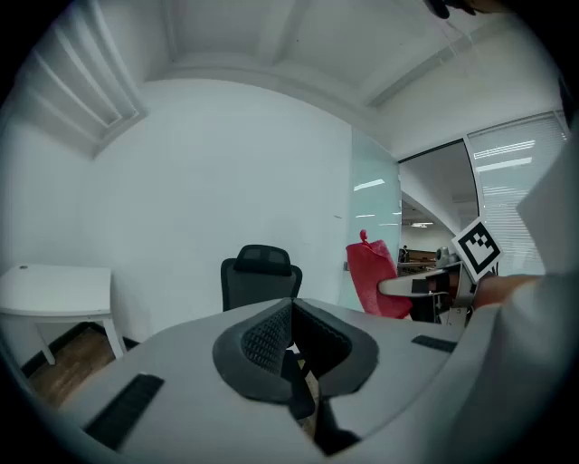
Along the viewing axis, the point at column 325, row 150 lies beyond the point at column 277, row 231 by 158 mm.
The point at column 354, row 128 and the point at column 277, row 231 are 1511 mm apart.
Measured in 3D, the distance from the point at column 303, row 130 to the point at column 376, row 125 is 1025 mm.
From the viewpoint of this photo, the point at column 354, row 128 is 1299 mm away.
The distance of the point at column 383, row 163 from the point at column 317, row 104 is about 1014 mm.
